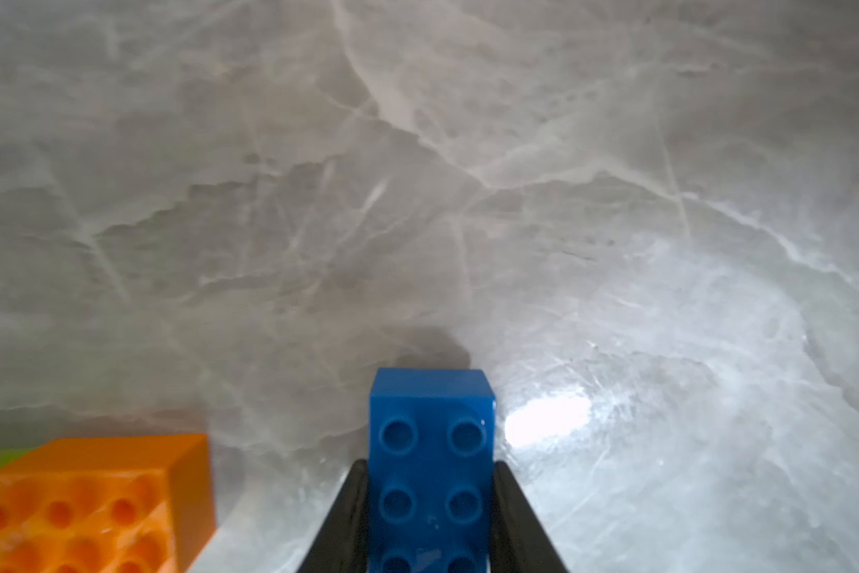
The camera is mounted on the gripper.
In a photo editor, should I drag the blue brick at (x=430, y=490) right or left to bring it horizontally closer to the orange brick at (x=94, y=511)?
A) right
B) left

B

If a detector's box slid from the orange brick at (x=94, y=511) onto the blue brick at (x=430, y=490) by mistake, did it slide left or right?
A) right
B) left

A

